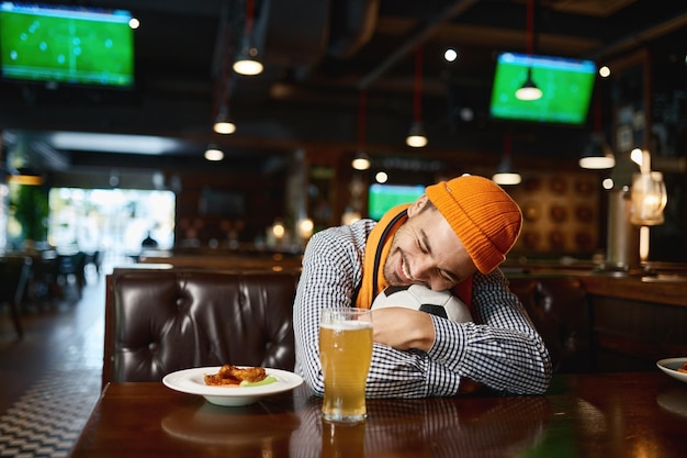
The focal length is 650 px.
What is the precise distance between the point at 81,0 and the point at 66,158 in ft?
34.4

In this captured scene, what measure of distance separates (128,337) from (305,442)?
1.16 meters

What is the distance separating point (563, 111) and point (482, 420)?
673cm

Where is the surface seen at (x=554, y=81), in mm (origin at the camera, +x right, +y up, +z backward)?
(2255, 1570, -6969)

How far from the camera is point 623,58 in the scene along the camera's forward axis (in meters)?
7.12

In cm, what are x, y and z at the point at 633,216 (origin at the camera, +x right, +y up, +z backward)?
(128, 5, -288)

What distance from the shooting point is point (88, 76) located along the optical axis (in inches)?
253

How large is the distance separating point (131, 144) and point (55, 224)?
7201 mm

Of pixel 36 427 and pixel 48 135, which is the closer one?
pixel 36 427

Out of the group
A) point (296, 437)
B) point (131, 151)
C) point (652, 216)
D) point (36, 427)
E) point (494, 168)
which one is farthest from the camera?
point (131, 151)

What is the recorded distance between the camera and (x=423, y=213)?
1.51 meters

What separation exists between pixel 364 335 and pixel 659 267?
263 cm

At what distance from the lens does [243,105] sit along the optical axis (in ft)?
33.9

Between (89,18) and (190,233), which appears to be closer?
(89,18)

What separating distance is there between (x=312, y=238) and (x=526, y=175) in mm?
10579

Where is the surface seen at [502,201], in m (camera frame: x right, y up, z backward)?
(0.35, 0.06, -1.46)

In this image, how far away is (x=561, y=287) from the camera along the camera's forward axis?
2578 millimetres

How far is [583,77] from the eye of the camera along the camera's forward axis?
698 centimetres

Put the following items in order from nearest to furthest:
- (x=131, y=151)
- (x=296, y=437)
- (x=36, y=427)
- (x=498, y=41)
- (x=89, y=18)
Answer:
(x=296, y=437), (x=36, y=427), (x=89, y=18), (x=498, y=41), (x=131, y=151)

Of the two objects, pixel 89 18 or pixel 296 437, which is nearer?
pixel 296 437

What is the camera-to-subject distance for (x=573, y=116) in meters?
7.36

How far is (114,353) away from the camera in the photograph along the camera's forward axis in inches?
81.4

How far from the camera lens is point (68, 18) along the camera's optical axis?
5.86 metres
